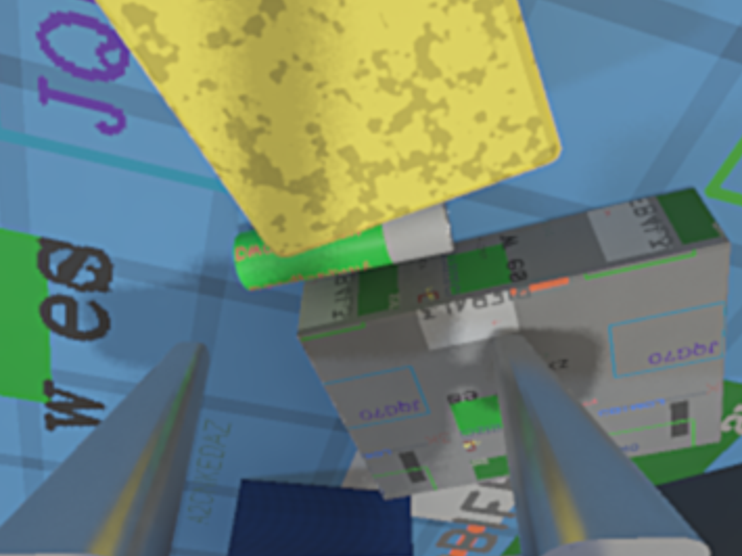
The approach depth from the fingertips to the battery is about 1.1 centimetres.
In this image, the box @ (550, 289) sits on the gripper's right.
For the fingertips to be even with point (130, 63), the arm must advance 2.7 centimetres.
In the photo, point (130, 63) is found to the left of the gripper.
The distance between the lens and the box @ (550, 289) is 14.8 centimetres.
